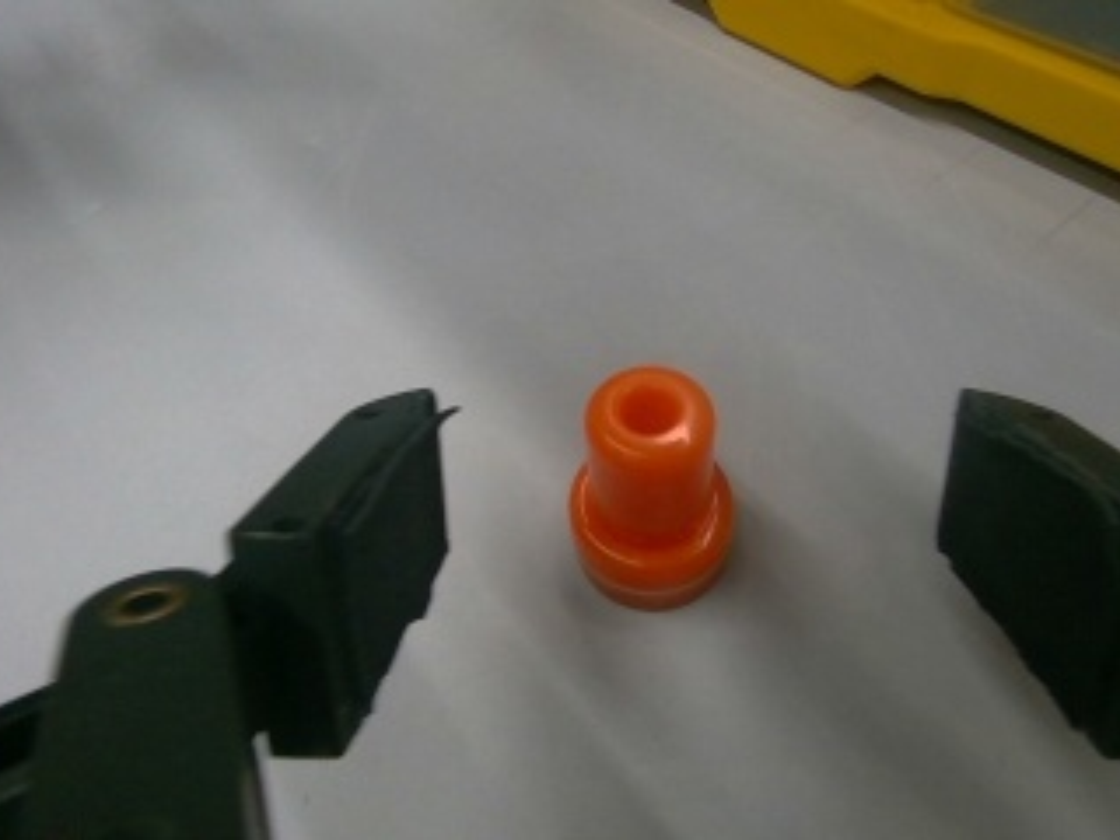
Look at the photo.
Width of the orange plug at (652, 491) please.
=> I'd estimate 25 millimetres.
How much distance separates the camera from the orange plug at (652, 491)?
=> The camera is 104 millimetres from the orange plug at (652, 491).
